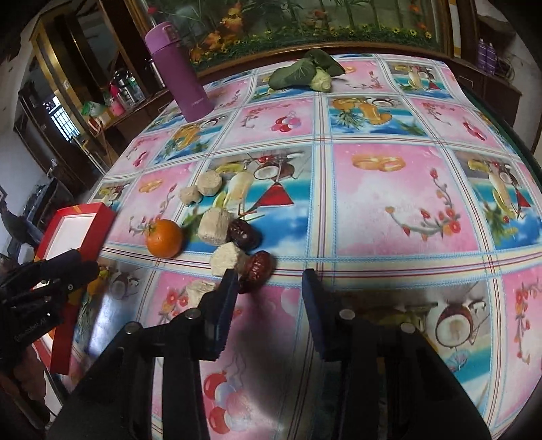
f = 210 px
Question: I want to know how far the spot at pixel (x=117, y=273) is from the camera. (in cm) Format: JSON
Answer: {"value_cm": 18.5}

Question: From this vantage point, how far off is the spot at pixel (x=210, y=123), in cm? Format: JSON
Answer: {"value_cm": 33.6}

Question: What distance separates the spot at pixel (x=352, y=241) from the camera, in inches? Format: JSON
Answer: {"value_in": 5.5}

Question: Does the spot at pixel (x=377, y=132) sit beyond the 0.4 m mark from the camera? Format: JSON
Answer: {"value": false}

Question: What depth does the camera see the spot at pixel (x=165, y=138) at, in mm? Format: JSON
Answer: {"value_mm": 369}

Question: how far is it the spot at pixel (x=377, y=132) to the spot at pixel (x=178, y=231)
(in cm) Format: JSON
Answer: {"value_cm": 23.6}

